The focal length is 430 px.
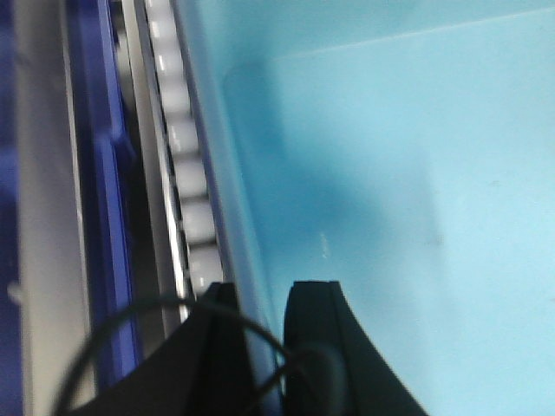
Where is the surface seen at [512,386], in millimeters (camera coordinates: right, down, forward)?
(108, 87, 190)

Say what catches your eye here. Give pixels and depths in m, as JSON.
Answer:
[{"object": "steel rail", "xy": [48, 217], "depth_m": 0.241}, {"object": "light-blue bin", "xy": [390, 173], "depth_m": 0.210}]

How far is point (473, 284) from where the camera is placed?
200 mm

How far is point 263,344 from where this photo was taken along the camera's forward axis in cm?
8.1

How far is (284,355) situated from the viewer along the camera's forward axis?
0.260 feet

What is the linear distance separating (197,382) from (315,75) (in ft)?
0.579

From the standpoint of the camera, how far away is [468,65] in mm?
209

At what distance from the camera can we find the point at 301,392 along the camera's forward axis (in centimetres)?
7.3

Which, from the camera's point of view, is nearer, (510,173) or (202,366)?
(202,366)

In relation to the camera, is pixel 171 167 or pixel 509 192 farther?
pixel 171 167

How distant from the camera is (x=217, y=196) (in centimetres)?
24.1

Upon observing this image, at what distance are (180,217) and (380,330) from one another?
0.422 feet

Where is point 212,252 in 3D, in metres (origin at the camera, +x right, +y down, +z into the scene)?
(-0.031, 0.037, 0.246)

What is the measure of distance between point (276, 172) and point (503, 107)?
113mm

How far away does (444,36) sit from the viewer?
214 mm

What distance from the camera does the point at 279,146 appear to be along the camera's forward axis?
0.731 feet

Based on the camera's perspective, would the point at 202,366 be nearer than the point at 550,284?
Yes

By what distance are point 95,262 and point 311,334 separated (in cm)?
18.0
